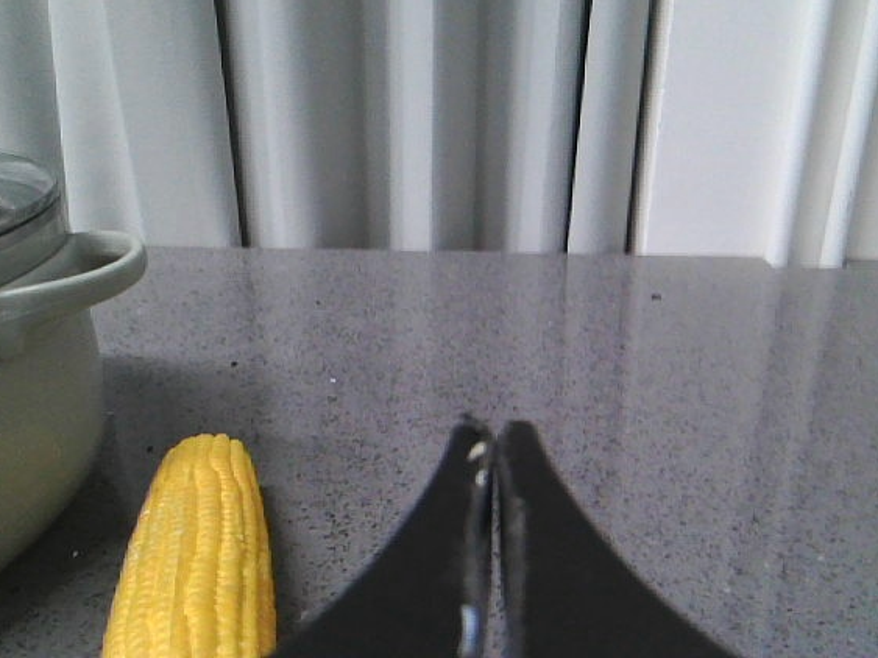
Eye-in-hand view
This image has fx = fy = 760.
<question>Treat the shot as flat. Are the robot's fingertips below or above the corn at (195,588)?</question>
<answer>In the shot, the robot's fingertips are above the corn at (195,588).</answer>
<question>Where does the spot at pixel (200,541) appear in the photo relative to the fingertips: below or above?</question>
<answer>The spot at pixel (200,541) appears below the fingertips in the photo.</answer>
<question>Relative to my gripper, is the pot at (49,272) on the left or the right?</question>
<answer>Left, I think.</answer>
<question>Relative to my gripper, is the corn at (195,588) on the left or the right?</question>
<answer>Left, I think.</answer>
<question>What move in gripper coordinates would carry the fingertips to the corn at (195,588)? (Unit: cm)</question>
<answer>The gripper should go 9.1 centimetres left, 10.4 centimetres down and 8.9 centimetres forward.</answer>
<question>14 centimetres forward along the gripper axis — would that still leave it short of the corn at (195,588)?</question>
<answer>no</answer>
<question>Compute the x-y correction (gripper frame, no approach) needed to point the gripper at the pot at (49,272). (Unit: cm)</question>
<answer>Aligning the claw with the pot at (49,272) in the tool frame takes 16.6 centimetres left and 3.3 centimetres down.</answer>
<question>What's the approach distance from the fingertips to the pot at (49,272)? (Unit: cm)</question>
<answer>17.6 centimetres or so.</answer>
